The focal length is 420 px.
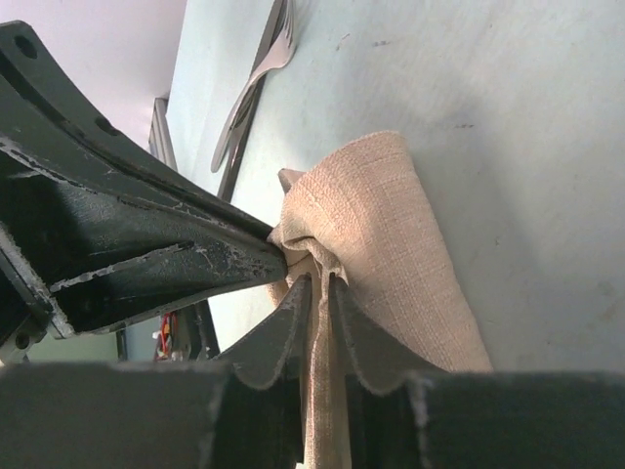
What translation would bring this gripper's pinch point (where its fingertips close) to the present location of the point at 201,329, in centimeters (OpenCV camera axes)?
(-10.2, 6.9, 23.1)

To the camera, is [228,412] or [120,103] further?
[120,103]

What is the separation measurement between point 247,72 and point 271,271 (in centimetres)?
19.1

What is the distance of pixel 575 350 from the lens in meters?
0.099

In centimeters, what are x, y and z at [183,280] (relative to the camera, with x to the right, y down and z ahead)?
(-4.8, 1.7, 15.8)

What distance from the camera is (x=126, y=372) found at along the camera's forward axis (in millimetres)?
34

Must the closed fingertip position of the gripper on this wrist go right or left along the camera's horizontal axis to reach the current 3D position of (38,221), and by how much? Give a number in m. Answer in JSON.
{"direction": "left", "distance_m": 0.093}

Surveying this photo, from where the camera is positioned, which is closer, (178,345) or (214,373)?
(214,373)

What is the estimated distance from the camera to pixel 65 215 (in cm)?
14.3

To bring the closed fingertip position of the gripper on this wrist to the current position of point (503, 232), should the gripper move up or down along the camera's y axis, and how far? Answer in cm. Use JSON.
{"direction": "up", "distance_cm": 1.8}

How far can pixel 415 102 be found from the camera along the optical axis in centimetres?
14.9

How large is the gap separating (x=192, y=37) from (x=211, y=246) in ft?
1.212

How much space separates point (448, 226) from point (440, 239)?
0.014 metres

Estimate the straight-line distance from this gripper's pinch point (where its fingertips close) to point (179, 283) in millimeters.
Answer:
53

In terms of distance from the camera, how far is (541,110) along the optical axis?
107 millimetres

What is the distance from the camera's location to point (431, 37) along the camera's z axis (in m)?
0.143

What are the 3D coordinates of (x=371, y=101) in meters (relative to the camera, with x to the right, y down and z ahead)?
(0.024, -0.054, 0.171)

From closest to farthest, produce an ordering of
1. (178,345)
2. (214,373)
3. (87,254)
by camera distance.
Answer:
(214,373) < (87,254) < (178,345)

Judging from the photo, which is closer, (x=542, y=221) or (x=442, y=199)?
(x=542, y=221)

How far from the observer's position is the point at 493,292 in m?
0.119

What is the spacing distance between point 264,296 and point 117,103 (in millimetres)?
487

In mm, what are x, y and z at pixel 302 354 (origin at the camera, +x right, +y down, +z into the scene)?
(-2, 24, 85)

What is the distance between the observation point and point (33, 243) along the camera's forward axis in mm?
138

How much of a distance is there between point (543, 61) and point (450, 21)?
0.040 metres

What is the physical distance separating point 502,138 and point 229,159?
22.9 centimetres

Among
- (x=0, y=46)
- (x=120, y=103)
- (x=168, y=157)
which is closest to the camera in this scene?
(x=0, y=46)

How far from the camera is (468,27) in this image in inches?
5.07
